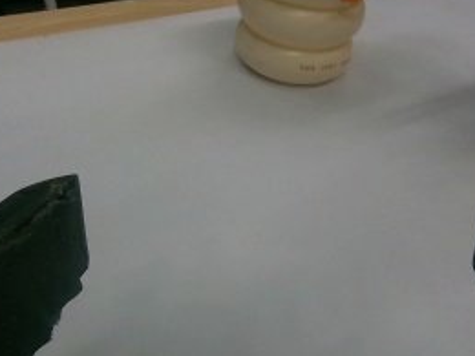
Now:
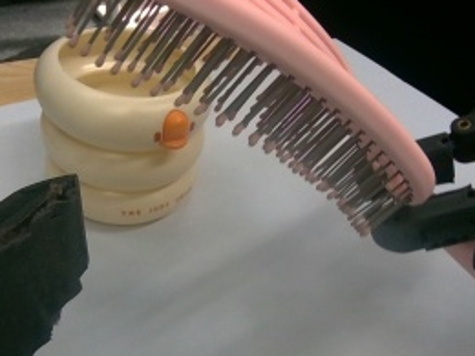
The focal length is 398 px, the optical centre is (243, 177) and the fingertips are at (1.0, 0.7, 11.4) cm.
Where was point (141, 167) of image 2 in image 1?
[322, 21]
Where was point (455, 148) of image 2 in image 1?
out of view
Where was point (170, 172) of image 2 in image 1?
[342, 32]
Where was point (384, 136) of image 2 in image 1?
out of view
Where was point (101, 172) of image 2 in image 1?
[290, 27]
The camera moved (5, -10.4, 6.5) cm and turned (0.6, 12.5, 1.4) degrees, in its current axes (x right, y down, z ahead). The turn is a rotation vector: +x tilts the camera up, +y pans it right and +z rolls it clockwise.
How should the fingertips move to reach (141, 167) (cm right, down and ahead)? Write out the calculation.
Match in image 1: (322, 21)
Lens distortion: small
With the camera's turn undone = (322, 21) rotated by (-0.6, -12.5, -1.4) degrees = (230, 28)
Disparity in y = 28 - 167 = -139 px
Pixels from centre = 28 - 177 = -149 px
Depth = (focal length * move down - pixels from centre * move ahead) / disparity = (398 * (-10.4) - (-149) * 6.5) / (-139) = (-4139.2 - (-968.5)) / (-139) = -3170.7 / (-139) = 22.8 cm
Right of the camera = (x - centre x) * depth / focal length = (141 - 243) * 22.8 / 398 = -5.8 cm
Down from the camera = (y - centre y) * depth / focal length = (167 - 177) * 22.8 / 398 = -0.6 cm
Offset = (right, down, depth) - fingertips = (-5.8, -0.6, 22.8) - (1.0, 0.7, 11.4) = (-6.8, -1.3, 11.4) cm
Between the fingers? no
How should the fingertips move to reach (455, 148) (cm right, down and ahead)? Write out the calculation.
Match in image 1: out of view, so can't triangulate
Depth ~ 16.5 cm
Right of the camera = (x - centre x) * depth / focal length = (455 - 243) * 16.5 / 398 = 8.8 cm
Down from the camera = (y - centre y) * depth / focal length = (148 - 177) * 16.5 / 398 = -1.2 cm
Offset = (right, down, depth) - fingertips = (8.8, -1.2, 16.5) - (1.0, 0.7, 11.4) = (7.8, -1.9, 5.1) cm
Between the fingers? no
